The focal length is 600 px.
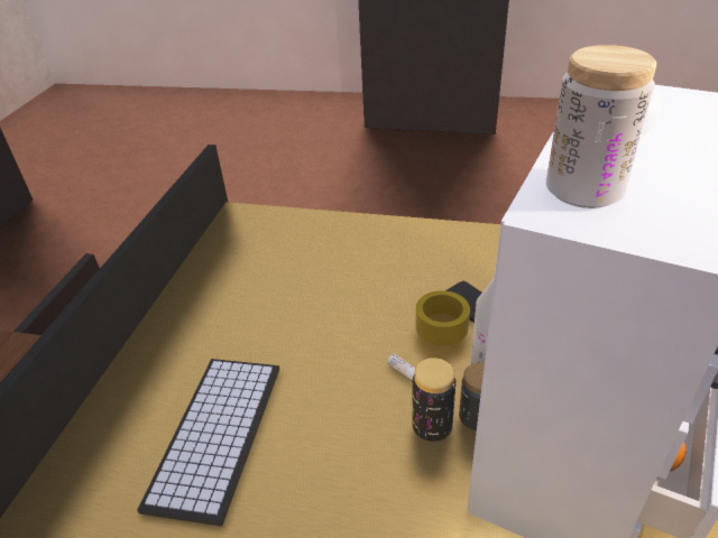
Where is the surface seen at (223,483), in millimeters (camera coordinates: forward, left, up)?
(903, 202, -321)

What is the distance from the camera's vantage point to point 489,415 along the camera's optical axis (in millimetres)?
717

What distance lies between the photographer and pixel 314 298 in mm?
1246

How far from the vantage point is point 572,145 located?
0.533 m

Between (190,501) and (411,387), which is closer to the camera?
(190,501)

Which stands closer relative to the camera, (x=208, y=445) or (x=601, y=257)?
(x=601, y=257)

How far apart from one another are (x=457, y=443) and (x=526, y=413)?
298 millimetres

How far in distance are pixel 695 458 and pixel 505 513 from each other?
25.1 cm

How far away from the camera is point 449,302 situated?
1170mm

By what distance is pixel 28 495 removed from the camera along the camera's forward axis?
3.027 ft

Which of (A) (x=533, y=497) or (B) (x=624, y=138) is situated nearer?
(B) (x=624, y=138)

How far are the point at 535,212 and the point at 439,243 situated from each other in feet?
2.648

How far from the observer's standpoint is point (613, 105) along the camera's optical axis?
1.628 ft

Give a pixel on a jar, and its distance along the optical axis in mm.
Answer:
(433,399), 892 mm

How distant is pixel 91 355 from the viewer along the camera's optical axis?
1071 mm

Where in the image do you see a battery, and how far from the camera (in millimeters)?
(402, 365), 1065 millimeters

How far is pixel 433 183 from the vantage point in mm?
2942

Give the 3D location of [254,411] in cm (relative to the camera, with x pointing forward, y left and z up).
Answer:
(100.5, 17.5, -23.8)

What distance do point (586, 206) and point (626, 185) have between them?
0.133 ft
